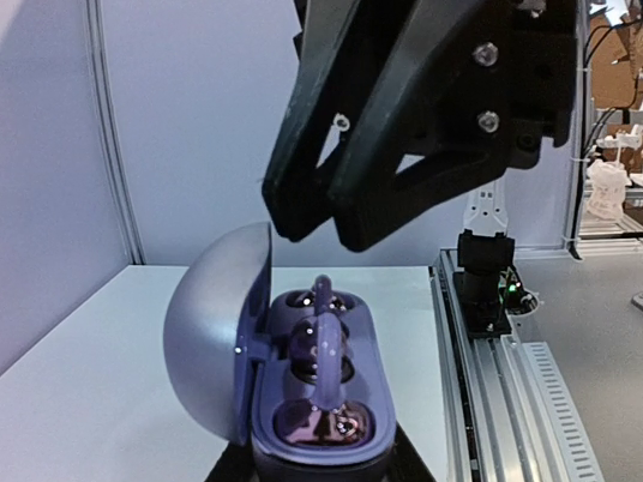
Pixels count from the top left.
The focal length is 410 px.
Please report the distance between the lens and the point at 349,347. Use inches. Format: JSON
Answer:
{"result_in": 3.4}
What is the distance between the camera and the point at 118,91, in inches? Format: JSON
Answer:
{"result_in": 32.1}
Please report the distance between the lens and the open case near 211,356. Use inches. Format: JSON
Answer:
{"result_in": 2.9}
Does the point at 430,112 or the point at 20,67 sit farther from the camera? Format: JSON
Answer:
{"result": "point at 20,67"}
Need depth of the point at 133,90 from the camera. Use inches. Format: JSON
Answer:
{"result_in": 31.9}
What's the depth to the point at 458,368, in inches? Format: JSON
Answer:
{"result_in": 20.3}
